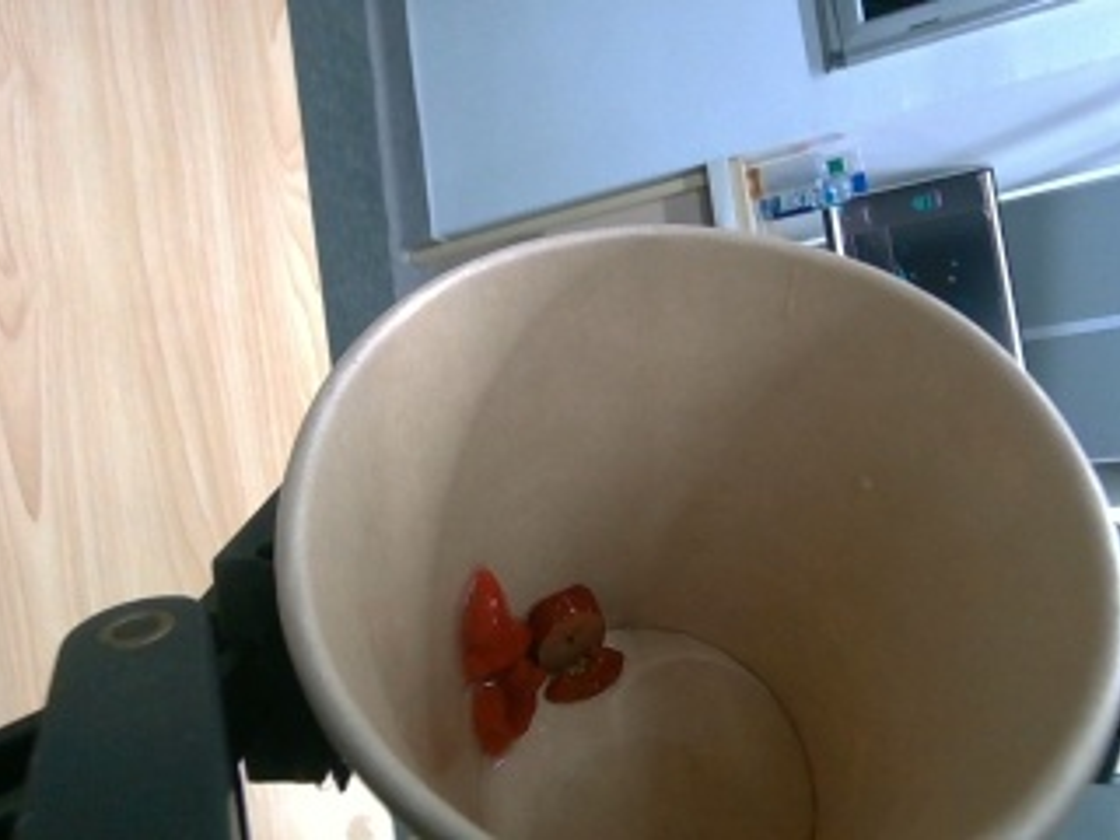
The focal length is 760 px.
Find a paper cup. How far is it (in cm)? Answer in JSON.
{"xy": [705, 540], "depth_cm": 13.4}
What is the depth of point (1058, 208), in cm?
183.0
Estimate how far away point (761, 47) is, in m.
1.358
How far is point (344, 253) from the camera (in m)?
1.459
